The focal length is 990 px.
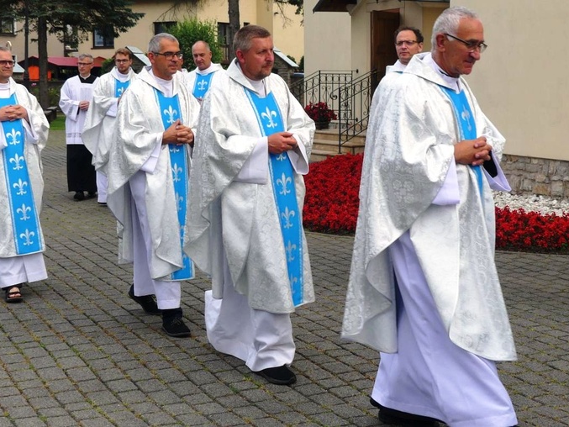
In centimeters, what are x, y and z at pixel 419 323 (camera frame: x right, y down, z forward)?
(62, 51, 456)

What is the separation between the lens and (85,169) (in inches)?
565

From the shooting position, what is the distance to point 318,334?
6716mm

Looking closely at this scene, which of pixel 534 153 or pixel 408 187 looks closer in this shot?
pixel 408 187

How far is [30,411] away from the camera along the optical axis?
17.3ft

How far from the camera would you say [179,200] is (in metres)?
6.95

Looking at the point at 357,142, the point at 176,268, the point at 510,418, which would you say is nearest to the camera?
the point at 510,418

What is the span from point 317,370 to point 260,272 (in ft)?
2.32

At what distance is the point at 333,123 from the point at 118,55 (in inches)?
283

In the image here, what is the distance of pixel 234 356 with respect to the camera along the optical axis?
624cm

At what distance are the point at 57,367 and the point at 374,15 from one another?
13.5 metres

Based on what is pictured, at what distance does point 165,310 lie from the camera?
6.87 meters

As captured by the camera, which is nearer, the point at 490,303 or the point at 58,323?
the point at 490,303

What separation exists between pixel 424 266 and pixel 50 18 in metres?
35.7

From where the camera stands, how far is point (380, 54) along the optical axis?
18725 mm

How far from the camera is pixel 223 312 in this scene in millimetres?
6237

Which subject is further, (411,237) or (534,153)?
(534,153)

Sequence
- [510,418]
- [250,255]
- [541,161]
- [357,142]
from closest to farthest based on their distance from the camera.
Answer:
1. [510,418]
2. [250,255]
3. [541,161]
4. [357,142]

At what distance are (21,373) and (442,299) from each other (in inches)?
111

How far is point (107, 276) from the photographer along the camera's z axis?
8.79 m

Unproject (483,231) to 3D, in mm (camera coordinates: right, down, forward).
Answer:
(925, 84, 4597)

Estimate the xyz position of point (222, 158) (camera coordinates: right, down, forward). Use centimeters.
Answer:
(-36, -32, 578)

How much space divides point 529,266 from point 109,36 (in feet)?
113
